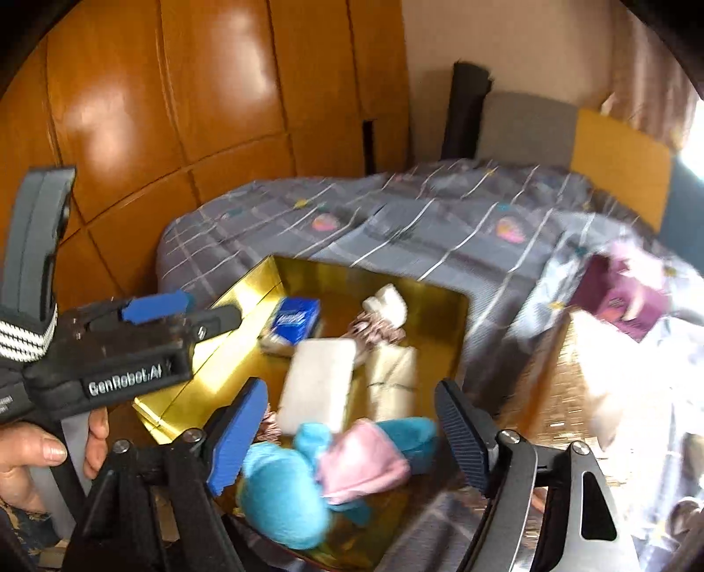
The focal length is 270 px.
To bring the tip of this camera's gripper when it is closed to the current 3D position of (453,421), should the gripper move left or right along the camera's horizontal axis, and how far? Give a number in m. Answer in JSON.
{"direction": "right", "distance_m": 0.038}

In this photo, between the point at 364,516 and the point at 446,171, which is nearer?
the point at 364,516

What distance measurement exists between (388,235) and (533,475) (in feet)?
1.503

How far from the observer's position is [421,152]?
129.5 cm

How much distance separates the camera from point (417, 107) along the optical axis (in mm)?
1132

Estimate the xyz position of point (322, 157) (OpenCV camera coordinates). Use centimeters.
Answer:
(-11.5, -62.3, 99.9)

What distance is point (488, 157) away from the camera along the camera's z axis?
0.813 m

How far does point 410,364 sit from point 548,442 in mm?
157

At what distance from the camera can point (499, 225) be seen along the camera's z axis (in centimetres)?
45.2

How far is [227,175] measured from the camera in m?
0.775

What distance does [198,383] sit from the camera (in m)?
0.280

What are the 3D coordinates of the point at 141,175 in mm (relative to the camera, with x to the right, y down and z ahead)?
(-630, -399, 560)

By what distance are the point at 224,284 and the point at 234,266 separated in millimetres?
48

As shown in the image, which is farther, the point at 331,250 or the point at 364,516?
the point at 331,250

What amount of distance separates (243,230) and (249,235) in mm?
45

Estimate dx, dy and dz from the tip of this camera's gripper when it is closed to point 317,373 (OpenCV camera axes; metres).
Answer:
(-0.031, 0.024, 0.110)

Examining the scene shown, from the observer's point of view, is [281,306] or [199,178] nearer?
[281,306]

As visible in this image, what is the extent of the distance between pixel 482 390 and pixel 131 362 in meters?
0.275

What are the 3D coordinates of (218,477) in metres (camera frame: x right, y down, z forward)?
(-0.039, 0.050, 0.062)

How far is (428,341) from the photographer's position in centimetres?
29.5

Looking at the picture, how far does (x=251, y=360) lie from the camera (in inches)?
11.92

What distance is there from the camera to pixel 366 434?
17.5cm

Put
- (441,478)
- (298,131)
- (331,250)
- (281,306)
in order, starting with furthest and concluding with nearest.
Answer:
(298,131) → (331,250) → (281,306) → (441,478)

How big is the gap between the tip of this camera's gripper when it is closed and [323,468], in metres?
0.079

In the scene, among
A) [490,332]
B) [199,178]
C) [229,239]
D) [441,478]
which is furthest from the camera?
[199,178]

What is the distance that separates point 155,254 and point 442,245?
2.783 ft

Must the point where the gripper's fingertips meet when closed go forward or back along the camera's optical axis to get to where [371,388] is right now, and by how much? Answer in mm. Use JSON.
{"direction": "forward", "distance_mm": 108}
